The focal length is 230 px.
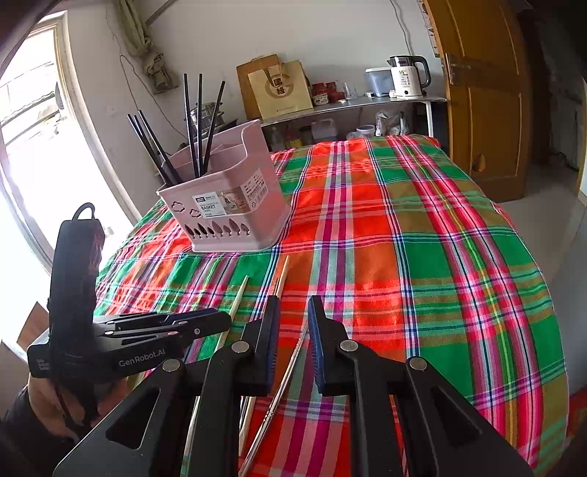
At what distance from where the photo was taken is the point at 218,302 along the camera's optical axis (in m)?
0.230

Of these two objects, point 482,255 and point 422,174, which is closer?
point 482,255

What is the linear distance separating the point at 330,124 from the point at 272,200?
1254 mm

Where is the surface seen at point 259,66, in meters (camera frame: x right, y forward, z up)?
(-0.218, 1.153, 1.207)

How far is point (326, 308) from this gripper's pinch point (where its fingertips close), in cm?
6.8

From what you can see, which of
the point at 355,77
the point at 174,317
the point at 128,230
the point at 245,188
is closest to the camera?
the point at 174,317

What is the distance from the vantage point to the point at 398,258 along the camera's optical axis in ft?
0.652

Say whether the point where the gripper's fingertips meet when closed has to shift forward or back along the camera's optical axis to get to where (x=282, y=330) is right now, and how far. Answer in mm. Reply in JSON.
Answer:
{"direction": "forward", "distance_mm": 54}

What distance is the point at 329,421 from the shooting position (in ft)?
0.381

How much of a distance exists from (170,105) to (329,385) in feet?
6.615

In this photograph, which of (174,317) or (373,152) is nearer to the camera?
(174,317)

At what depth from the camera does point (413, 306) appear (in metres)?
0.160

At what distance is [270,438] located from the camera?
115mm

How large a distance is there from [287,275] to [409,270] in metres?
0.120

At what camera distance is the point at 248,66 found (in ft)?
3.816

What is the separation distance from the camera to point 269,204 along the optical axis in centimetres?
27.5

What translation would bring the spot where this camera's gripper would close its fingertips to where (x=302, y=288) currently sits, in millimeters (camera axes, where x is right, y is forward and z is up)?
(9, 82, -4)

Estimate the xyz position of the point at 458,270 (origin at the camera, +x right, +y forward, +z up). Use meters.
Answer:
(0.154, 0.166, -0.022)

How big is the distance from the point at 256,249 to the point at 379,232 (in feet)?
0.481

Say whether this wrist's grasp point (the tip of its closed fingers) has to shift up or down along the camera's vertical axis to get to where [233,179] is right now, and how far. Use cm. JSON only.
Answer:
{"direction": "up", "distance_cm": 10.4}

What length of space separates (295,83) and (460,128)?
95.4 cm

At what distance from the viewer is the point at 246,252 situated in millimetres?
284

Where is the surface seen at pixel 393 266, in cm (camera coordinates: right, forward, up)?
(9.4, 19.5, -1.9)

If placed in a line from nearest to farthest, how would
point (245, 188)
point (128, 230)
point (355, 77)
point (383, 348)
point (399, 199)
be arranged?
point (383, 348)
point (245, 188)
point (399, 199)
point (355, 77)
point (128, 230)

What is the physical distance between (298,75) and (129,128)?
1.128m

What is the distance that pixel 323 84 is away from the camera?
1.184 metres
